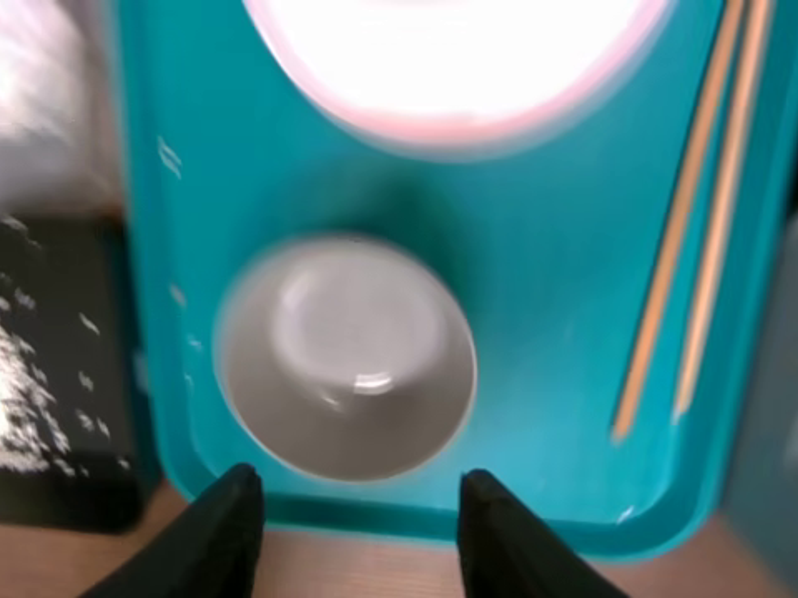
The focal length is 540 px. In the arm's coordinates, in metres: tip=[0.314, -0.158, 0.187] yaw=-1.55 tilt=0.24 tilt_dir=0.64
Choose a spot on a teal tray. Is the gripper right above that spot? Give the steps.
Teal tray: pixel (532, 225)
Where the gripper would land: (410, 282)
Offset right in the picture ~ 0.057 m
Offset up in the picture ~ 0.025 m
Picture right, in the arm's axes = (cos(yaw), sin(yaw)) = (cos(-1.55), sin(-1.55)) = (0.021, -1.000)
Picture up, in the arm's axes = (-sin(yaw), cos(yaw)) = (1.000, 0.021)
Move = offset right * picture right + offset up * picture up = 0.057 * (0.021, -1.000) + 0.025 * (1.000, 0.021) = (0.026, -0.056) m
New position = tip + move = (0.314, -0.158) + (0.026, -0.056) = (0.340, -0.214) m
Length of the move = sqrt(0.026**2 + (-0.056)**2) = 0.062 m
Lined up (within 0.02 m)? 0.062 >= 0.02, so no
